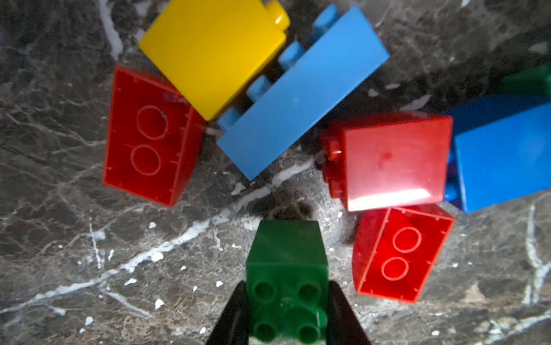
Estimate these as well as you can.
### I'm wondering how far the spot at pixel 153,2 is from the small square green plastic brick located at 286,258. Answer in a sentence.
The small square green plastic brick located at 286,258 and the spot at pixel 153,2 are 11.7 cm apart.

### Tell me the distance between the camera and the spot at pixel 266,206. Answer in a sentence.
The spot at pixel 266,206 sits 12.3 cm from the camera.

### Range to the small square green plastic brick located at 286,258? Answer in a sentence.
Relative to the camera, the small square green plastic brick located at 286,258 sits at a depth of 8.4 cm.

